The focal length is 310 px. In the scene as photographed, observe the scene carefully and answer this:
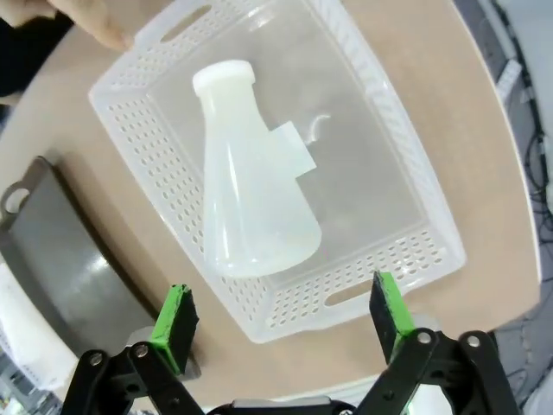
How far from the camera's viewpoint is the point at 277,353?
1.273 ft

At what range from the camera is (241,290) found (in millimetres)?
300

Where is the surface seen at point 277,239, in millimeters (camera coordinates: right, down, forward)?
(1, 20, 254)

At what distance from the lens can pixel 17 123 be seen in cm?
34.1

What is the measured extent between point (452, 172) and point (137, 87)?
320 millimetres

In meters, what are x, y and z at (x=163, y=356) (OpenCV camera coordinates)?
(-0.040, 0.050, 0.099)

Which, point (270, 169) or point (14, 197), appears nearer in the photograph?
point (270, 169)

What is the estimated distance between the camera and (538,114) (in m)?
0.795

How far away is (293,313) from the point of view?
307mm

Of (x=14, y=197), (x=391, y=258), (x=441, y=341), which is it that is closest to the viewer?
(x=441, y=341)

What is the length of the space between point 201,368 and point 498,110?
50.8cm

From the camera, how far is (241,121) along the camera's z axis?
242mm

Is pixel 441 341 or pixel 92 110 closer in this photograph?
pixel 441 341

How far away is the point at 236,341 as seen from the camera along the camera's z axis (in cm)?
39.3

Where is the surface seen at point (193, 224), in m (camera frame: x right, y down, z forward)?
(-0.077, 0.009, 0.282)

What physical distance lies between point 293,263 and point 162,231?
17.3 cm

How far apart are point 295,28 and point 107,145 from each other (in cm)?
24.4

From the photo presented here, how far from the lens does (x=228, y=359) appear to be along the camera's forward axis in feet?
1.346

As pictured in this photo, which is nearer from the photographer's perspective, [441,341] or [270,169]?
[441,341]

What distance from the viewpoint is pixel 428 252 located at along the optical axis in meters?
0.253

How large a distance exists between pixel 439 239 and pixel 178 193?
0.243 metres

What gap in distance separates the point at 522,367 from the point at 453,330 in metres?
1.452

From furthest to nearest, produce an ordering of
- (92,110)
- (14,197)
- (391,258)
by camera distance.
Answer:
(14,197), (92,110), (391,258)
